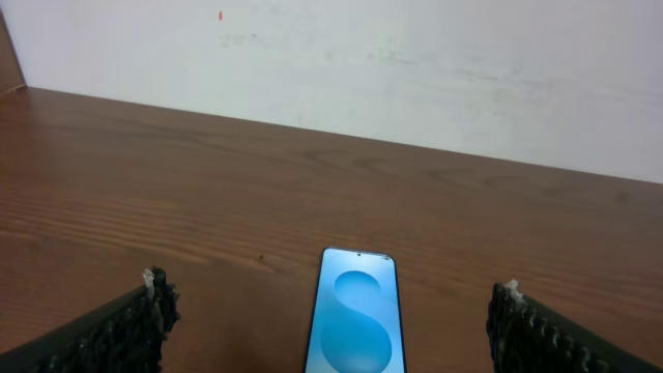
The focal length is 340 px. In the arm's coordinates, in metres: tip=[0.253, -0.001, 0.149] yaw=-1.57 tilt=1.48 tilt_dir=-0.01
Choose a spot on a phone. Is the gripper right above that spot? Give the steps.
Phone: at (355, 335)
Going straight down, the gripper lands: below the picture
Offset right in the picture ≈ 0.040 m
Offset up in the picture ≈ 0.101 m
Picture right, in the arm's axes = (cos(yaw), sin(yaw)) = (cos(-1.57), sin(-1.57)) = (0.001, -1.000)
Picture up, in the arm's axes = (-sin(yaw), cos(yaw)) = (1.000, 0.001)
Move = offset right × picture right + offset up × picture up = 0.040 × (0.001, -1.000) + 0.101 × (1.000, 0.001) = (0.101, -0.040) m
Goal = tip + move = (0.253, -0.001) + (0.101, -0.040) = (0.354, -0.041) m
Length of the move = √(0.101² + (-0.040)²) = 0.109 m
Lined up (within 0.02 m)? 0.109 ≥ 0.02, so no
